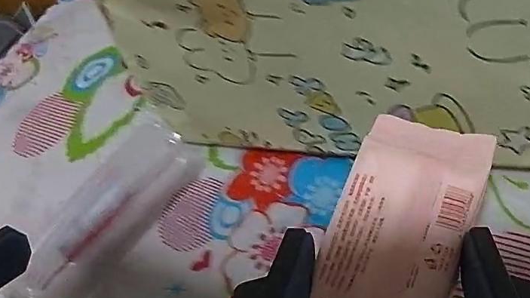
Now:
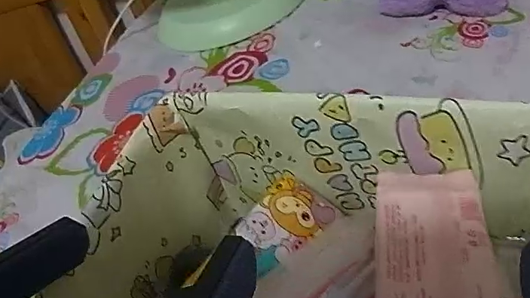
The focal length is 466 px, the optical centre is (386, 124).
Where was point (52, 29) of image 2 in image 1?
out of view
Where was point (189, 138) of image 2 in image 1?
out of view
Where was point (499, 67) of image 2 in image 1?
out of view
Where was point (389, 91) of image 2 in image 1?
out of view
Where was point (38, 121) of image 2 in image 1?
hidden
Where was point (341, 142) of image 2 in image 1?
out of view
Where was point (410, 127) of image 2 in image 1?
out of view
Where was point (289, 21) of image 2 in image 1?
out of view
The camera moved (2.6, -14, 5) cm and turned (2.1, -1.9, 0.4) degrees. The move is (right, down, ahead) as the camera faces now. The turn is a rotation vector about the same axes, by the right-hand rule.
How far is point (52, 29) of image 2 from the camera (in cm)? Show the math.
In image 1: out of view, so can't triangulate
Depth ≈ 66.2 cm
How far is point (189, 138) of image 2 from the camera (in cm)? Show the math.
In image 1: out of view, so can't triangulate
Depth ≈ 20.7 cm
